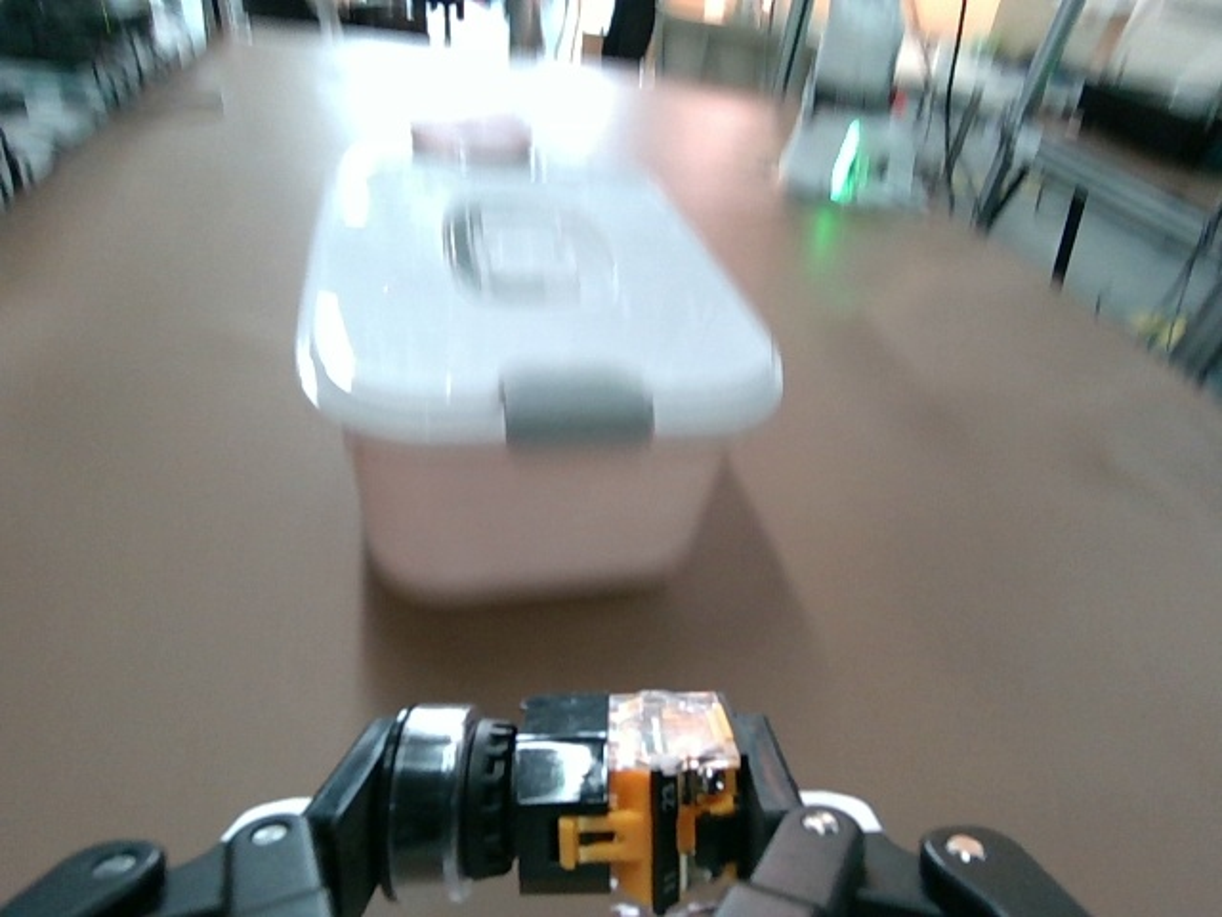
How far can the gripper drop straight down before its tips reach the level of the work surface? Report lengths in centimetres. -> 18.1
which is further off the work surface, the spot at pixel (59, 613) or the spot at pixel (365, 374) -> spot at pixel (365, 374)
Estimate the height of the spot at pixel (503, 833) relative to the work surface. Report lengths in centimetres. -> 20.1
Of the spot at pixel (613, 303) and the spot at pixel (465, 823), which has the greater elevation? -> spot at pixel (465, 823)
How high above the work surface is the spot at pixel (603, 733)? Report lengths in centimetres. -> 21.2
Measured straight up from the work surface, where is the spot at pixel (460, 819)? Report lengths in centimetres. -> 20.3
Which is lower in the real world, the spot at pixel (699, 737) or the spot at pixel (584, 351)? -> spot at pixel (584, 351)
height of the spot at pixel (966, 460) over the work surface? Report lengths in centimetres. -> 0.0
